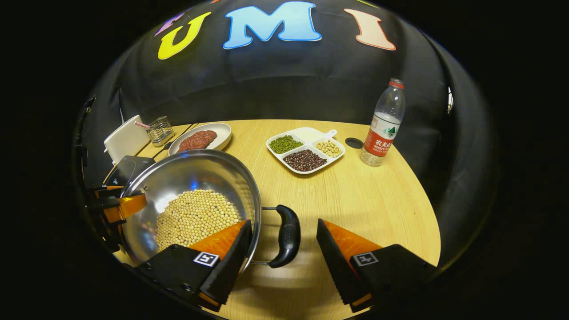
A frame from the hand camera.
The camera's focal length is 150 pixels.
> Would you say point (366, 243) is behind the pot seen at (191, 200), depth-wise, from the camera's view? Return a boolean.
false
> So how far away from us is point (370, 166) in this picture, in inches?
11.4 inches from the camera.
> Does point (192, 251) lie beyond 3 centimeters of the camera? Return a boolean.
true
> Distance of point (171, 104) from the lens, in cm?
The camera is 47.7 centimeters from point (171, 104).
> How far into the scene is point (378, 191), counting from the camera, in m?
It's 0.233 meters away.
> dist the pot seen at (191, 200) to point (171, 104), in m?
They're about 0.624 meters apart.
